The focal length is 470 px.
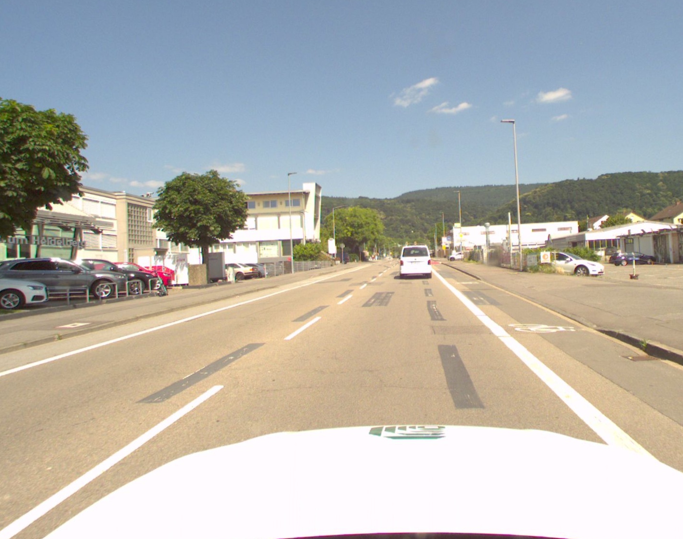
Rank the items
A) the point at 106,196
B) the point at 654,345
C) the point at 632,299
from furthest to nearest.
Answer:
the point at 106,196, the point at 632,299, the point at 654,345

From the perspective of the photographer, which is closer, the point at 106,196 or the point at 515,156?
the point at 515,156

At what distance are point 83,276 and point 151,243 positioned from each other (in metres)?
36.2

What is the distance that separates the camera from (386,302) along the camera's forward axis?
14.4 m

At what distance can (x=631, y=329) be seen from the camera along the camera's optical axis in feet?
25.4

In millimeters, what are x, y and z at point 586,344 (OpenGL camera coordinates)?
(4077, -1220, -7328)

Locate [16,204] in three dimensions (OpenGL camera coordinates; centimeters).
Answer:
(-915, 188, -1468)

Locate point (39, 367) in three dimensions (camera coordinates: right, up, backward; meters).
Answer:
(-4.66, -1.50, -8.13)

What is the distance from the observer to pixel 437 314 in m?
11.4

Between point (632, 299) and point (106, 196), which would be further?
point (106, 196)

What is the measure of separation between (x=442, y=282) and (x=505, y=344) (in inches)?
628

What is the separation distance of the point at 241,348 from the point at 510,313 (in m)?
6.73

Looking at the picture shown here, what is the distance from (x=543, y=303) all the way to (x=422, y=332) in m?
5.61

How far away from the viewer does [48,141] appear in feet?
47.8

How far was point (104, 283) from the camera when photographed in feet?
66.0

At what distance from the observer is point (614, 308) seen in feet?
33.6

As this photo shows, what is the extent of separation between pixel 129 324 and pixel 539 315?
36.7 ft

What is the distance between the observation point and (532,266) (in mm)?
25203

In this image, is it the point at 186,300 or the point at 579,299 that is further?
the point at 186,300

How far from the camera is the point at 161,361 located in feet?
24.7

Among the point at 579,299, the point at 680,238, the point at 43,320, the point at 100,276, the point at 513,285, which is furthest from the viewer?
the point at 680,238

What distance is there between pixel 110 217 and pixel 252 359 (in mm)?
47018

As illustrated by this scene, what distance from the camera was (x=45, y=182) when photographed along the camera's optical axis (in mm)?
14846
